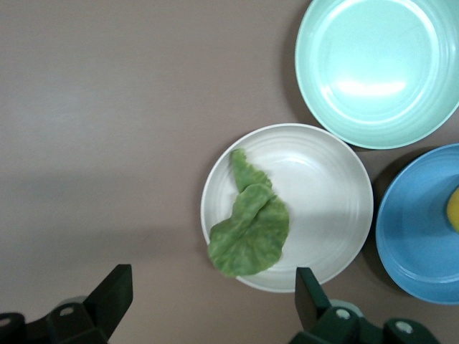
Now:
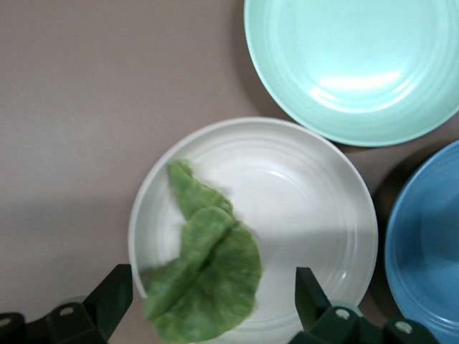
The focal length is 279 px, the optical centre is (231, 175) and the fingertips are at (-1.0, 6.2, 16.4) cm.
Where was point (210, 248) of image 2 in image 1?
[257, 212]
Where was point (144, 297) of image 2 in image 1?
[208, 243]
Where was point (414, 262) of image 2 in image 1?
[396, 233]
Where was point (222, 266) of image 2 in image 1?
[262, 225]
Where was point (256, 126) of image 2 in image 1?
[294, 128]
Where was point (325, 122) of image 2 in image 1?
[344, 129]
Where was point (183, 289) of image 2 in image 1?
[236, 239]
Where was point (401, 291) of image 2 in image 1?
[384, 251]
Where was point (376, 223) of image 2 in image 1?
[372, 203]
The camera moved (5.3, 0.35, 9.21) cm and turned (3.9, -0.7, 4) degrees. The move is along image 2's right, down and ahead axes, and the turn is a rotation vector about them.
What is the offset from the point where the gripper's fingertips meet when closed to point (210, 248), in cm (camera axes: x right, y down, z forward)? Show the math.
Same point in image 1: (257, 212)
Lens distortion: small
Corrected for the turn = (257, 212) rotated by (-3.9, 0.7, -4) degrees = (264, 230)
Shift in x = 264 - 210 = 54 px
Pixels from centre = 264 - 231 = 33 px
Depth = (focal length * move right - pixels from centre * move ahead) / shift = (279 * 5.3 - 33 * 9.21) / 54 = (1478.7 - 303.93) / 54 = 1174.77 / 54 = 21.8 cm
Right of the camera = (x - centre x) * depth / focal length = (210 - 231) * 21.8 / 279 = -1.6 cm
Down from the camera = (y - centre y) * depth / focal length = (248 - 175) * 21.8 / 279 = 5.7 cm
Offset = (right, down, depth) - fingertips = (-1.6, 5.7, 21.8) - (-1.0, 6.2, 16.4) = (-0.6, -0.5, 5.4) cm
Between the fingers? no
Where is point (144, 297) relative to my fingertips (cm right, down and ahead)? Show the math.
Same point in image 1: (208, 243)
Lens distortion: small
Corrected for the turn = (208, 243) rotated by (-3.9, 0.7, -4) degrees = (217, 265)
Shift in x = 217 - 144 = 73 px
Pixels from centre = 217 - 231 = -14 px
Depth = (focal length * move right - pixels from centre * move ahead) / shift = (279 * 5.3 - (-14) * 9.21) / 73 = (1478.7 - (-128.94)) / 73 = 1607.64 / 73 = 22.0 cm
Right of the camera: about -7.0 cm
Down from the camera: about 9.8 cm
Offset = (right, down, depth) - fingertips = (-7.0, 9.8, 22.0) - (-1.0, 6.2, 16.4) = (-6.0, 3.6, 5.6) cm
Between the fingers? no
